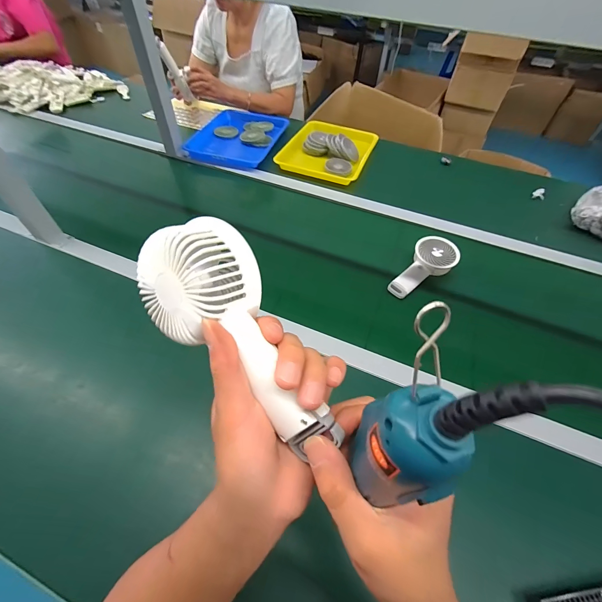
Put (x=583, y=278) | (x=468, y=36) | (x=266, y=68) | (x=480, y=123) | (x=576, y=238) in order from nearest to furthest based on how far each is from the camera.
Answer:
(x=583, y=278), (x=576, y=238), (x=266, y=68), (x=468, y=36), (x=480, y=123)

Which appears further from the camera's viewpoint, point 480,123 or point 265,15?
point 480,123

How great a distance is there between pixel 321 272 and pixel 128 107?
1.190 meters

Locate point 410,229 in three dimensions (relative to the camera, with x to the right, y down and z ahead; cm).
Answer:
(26.5, -17.3, 72.4)

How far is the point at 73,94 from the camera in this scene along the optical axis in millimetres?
1114

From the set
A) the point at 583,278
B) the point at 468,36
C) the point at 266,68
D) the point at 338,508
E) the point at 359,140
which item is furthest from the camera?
the point at 468,36

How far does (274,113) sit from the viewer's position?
3.661ft

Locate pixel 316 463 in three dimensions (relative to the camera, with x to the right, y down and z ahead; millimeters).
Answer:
(9, 95, 174)

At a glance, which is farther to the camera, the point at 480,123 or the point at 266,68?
the point at 480,123

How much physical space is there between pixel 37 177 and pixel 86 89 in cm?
53.0

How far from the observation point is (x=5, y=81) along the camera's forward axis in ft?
3.626

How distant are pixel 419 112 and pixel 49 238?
1.355m

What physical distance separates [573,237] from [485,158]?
1.032m

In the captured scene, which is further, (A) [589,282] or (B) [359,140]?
(B) [359,140]

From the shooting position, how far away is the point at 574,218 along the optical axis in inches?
29.21

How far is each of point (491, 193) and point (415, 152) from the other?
270 millimetres

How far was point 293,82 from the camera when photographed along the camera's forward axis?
1114 millimetres

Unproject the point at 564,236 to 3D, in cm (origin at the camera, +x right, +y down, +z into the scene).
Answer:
(66.6, -16.4, 75.5)

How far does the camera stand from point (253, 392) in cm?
18.6

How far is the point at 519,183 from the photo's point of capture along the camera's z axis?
89.0 centimetres

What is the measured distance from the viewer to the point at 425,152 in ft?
3.234

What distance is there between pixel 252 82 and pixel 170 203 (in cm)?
57.6

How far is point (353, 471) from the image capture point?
0.172m
